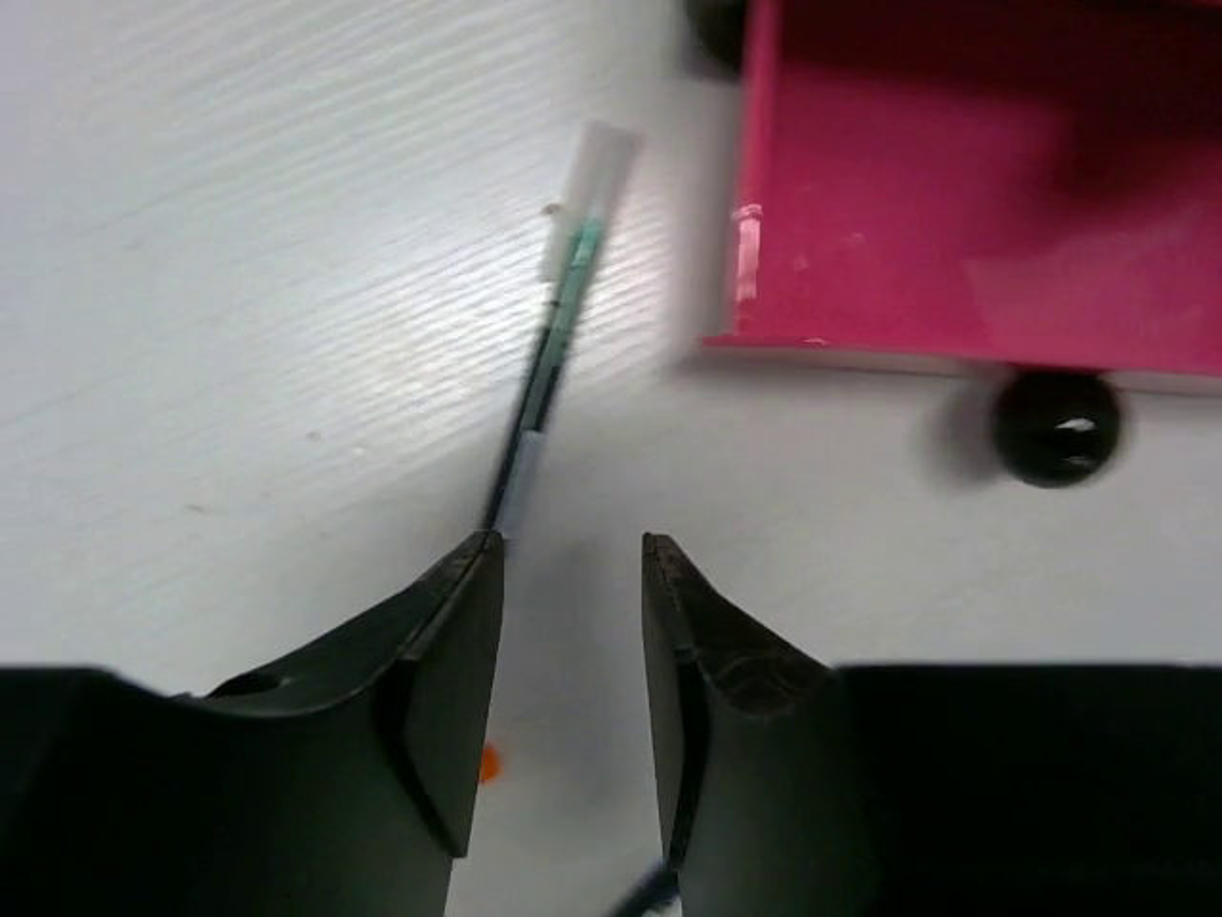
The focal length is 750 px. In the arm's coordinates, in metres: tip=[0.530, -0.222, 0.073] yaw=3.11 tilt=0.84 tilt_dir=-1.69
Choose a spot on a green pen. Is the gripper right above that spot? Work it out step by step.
Green pen: pixel (556, 352)
Where the gripper would land: (558, 516)
Offset right in the image ≈ 0.000 m
Offset up in the image ≈ 0.044 m
Image right, in the arm's axes = (cos(yaw), sin(yaw)) = (cos(3.11), sin(3.11)) = (-1.000, 0.032)
Image up, in the arm's axes = (-sin(yaw), cos(yaw)) = (-0.032, -1.000)
Move = offset right × image right + offset up × image up = 0.000 × (-1.000, 0.032) + 0.044 × (-0.032, -1.000) = (-0.001, -0.044) m
New position = tip + move = (0.530, -0.222) + (-0.001, -0.044) = (0.529, -0.266) m
Distance to move = √((-0.001)² + (-0.044)²) = 0.044 m
Lined up (within 0.02 m)? 0.044 ≥ 0.02, so no
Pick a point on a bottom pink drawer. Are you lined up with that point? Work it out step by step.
Bottom pink drawer: pixel (955, 191)
Where the gripper would land: (558, 516)
Offset right in the image ≈ 0.105 m
Offset up in the image ≈ 0.086 m
Image right, in the arm's axes = (cos(yaw), sin(yaw)) = (cos(3.11), sin(3.11)) = (-1.000, 0.032)
Image up, in the arm's axes = (-sin(yaw), cos(yaw)) = (-0.032, -1.000)
Move = offset right × image right + offset up × image up = 0.105 × (-1.000, 0.032) + 0.086 × (-0.032, -1.000) = (-0.108, -0.083) m
New position = tip + move = (0.530, -0.222) + (-0.108, -0.083) = (0.422, -0.305) m
Distance to move = √((-0.108)² + (-0.083)²) = 0.136 m
Lined up (within 0.02 m)? 0.136 ≥ 0.02, so no
